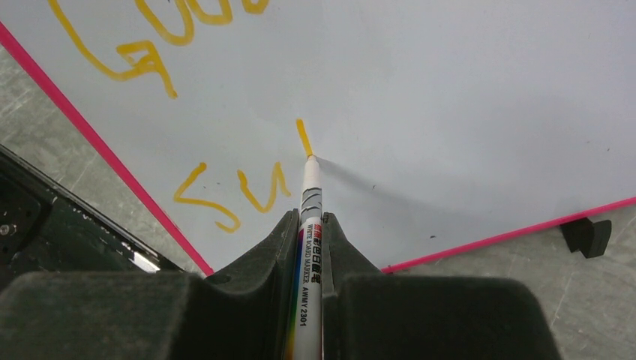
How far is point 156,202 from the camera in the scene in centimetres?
19.2

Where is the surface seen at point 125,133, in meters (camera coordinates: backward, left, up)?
(-0.164, 0.100, 0.023)

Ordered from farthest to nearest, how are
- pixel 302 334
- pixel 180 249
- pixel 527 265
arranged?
pixel 180 249 > pixel 527 265 > pixel 302 334

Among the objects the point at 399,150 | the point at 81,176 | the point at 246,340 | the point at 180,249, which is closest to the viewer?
the point at 246,340

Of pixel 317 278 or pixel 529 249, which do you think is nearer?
pixel 317 278

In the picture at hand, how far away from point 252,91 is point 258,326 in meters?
0.12

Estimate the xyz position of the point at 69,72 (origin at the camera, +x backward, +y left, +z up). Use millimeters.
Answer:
(-143, 113, 47)

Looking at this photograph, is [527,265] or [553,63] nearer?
[553,63]

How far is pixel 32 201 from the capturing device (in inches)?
12.45

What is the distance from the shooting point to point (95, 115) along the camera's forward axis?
0.513ft

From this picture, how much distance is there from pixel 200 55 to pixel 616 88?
218 mm

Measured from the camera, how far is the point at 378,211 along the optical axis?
0.21 m

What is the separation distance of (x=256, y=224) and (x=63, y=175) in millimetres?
249

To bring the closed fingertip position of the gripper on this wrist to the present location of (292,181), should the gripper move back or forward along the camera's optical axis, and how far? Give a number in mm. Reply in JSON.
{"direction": "forward", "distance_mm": 43}

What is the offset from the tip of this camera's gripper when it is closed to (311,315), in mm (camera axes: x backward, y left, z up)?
(58, -2, -20)

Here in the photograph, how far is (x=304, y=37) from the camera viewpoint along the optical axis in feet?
0.48

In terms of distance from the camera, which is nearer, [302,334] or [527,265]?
[302,334]

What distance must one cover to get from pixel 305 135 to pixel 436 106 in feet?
0.23

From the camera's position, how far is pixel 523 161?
0.655ft

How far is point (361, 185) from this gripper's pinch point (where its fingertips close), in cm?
5.9

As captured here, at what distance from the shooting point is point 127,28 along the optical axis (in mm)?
136

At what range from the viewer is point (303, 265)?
108 mm

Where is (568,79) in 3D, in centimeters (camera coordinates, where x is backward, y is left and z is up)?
(-17.0, -12.9, 5.2)

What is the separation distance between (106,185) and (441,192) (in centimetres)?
30.9

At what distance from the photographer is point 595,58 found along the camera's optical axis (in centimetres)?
16.5

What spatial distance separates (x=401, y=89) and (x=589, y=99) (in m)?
0.11

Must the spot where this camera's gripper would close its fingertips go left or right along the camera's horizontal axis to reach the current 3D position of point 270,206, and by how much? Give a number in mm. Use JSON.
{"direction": "left", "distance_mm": 28}
